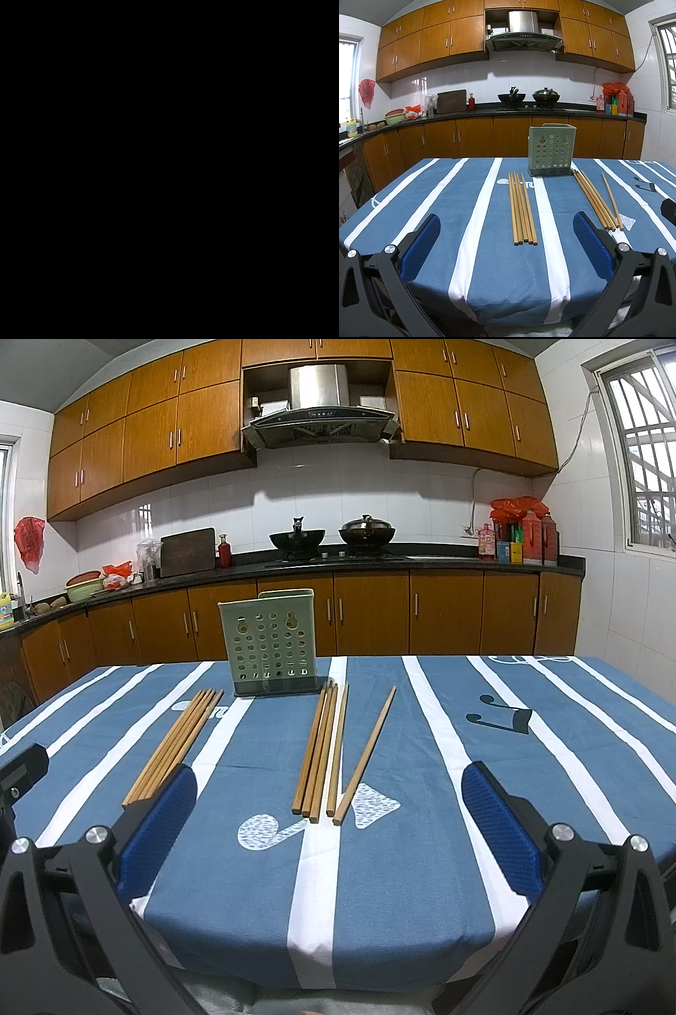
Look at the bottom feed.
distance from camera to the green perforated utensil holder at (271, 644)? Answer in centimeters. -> 43.6 centimeters.
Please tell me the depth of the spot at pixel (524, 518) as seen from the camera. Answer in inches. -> 62.0 inches.
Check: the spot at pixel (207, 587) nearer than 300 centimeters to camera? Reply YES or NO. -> YES.
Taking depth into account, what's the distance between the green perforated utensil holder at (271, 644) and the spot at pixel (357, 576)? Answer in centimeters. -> 115.8 centimeters.
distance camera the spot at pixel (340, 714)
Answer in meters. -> 0.393 meters.
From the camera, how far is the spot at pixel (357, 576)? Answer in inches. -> 58.8 inches.
